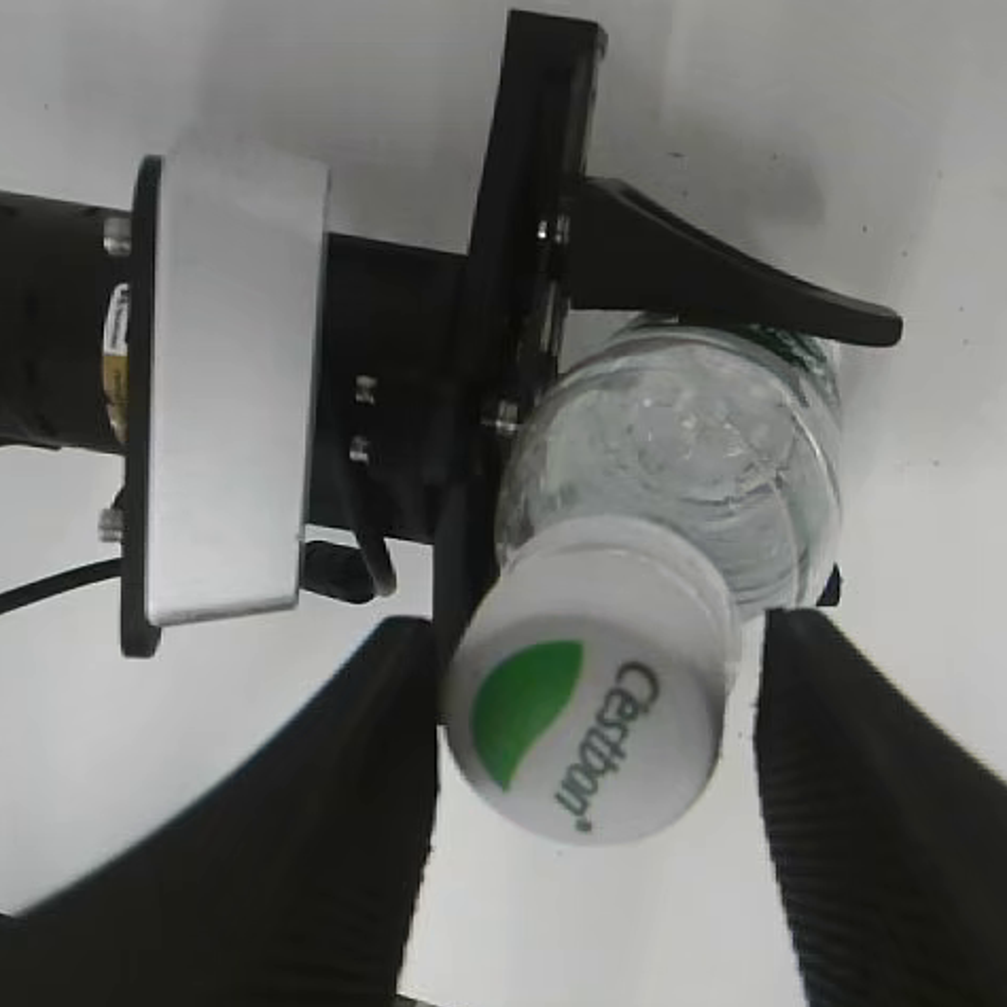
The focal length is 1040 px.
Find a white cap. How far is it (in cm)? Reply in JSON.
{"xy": [588, 679], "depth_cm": 10.1}
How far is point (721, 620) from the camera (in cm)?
11.0
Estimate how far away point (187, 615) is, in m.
0.148
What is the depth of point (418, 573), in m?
0.316
